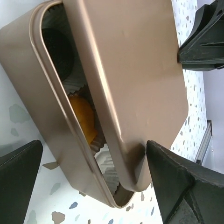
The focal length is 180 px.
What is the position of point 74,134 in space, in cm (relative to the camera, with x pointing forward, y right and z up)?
(13.0, -2.7, -1.7)

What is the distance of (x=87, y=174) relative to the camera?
0.152m

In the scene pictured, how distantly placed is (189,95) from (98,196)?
43.5 centimetres

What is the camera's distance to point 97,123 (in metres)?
0.183

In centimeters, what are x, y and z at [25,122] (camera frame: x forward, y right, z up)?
(15.3, -7.4, -0.9)

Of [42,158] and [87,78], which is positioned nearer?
[87,78]

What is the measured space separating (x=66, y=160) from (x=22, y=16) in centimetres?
11.8

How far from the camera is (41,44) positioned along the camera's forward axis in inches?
3.97

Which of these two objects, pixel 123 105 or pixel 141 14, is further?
pixel 141 14

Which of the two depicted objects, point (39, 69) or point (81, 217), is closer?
point (39, 69)

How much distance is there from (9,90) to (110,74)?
83mm

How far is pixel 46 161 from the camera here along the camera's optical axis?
0.560ft

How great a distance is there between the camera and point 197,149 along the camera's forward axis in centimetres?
61.9

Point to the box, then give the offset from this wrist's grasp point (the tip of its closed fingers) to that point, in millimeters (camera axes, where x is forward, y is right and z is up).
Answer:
(21, 61), offset (-31, -44, 59)

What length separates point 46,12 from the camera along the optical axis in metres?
0.112

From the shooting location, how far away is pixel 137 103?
15.0 cm

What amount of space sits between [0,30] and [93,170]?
0.127m

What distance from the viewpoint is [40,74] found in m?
0.111
